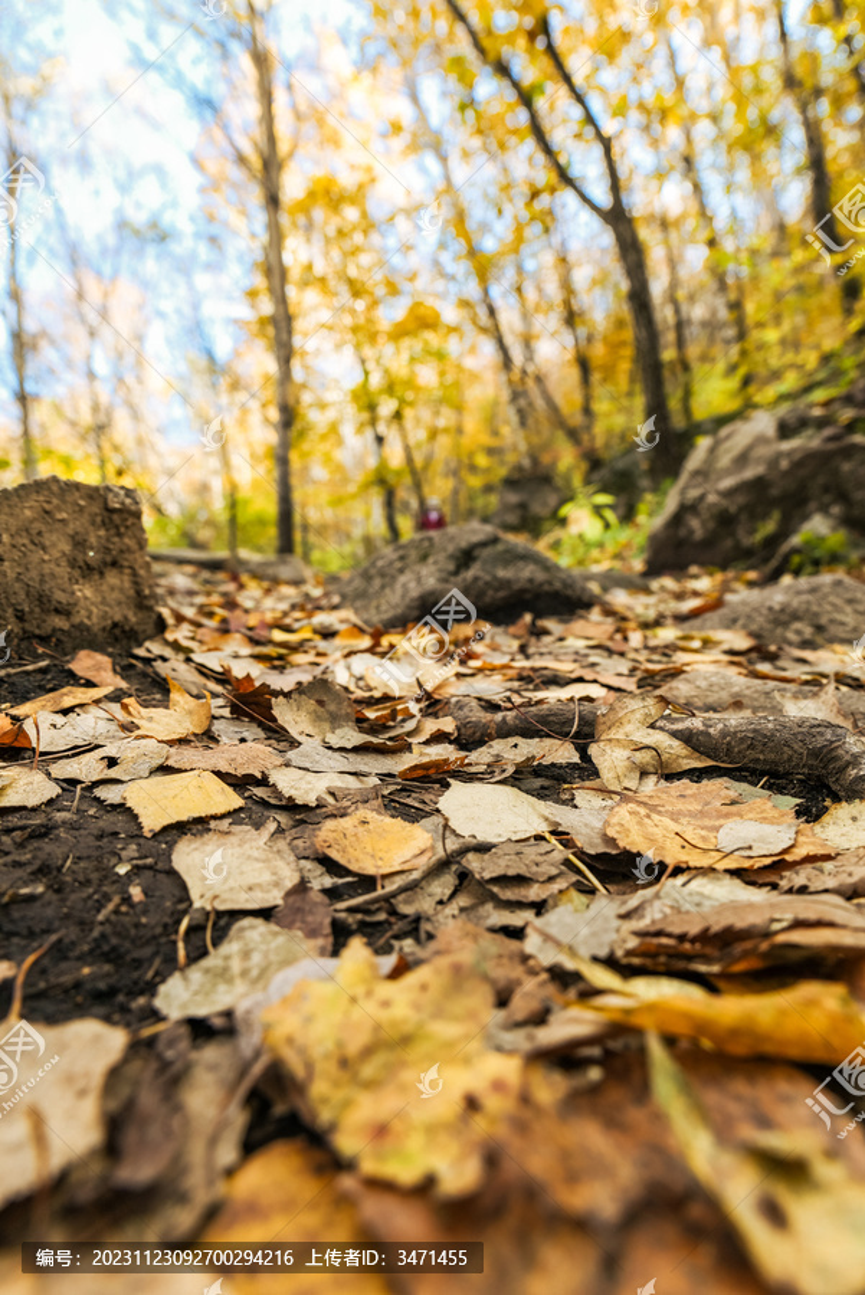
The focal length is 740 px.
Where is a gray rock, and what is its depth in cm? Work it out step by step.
Location: (465, 571)
Edge pixels: (341, 583), (580, 580)
Size in the image = sqrt((580 - 341)^2 + (583 - 580)^2) = 239 px
Physical size: about 40.0 cm
Depth = focal length * physical size / size in the image = 740 * 40.0 / 239 = 123.8 cm
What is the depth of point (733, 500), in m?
1.753
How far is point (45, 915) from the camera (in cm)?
42.1
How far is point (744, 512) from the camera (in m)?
1.740
